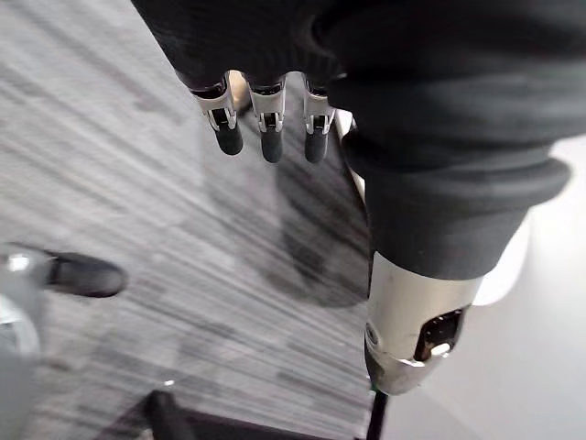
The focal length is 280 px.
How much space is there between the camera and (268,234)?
2.218 feet

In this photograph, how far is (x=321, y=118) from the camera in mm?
154

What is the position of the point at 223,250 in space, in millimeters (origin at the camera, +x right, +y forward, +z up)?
(-174, 633, -51)

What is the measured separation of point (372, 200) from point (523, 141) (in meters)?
0.036

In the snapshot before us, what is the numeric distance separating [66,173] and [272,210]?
1.306 feet

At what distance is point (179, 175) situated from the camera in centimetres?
58.2

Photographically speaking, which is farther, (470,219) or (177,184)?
(177,184)

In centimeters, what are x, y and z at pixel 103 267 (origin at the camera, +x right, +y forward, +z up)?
(-37.6, 53.2, -7.4)

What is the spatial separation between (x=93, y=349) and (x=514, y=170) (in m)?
0.692

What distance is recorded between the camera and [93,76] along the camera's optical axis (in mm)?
511

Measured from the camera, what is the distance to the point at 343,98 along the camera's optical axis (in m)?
0.067

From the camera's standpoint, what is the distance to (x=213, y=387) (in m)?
0.649

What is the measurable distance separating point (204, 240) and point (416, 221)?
59.4 cm

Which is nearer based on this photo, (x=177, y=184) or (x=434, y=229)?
(x=434, y=229)

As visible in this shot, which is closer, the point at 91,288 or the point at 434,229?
the point at 434,229

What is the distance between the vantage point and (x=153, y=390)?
1.925ft

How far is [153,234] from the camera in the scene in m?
0.569

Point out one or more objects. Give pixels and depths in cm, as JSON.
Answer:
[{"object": "grey striped floor", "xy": [137, 229], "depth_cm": 55.6}]
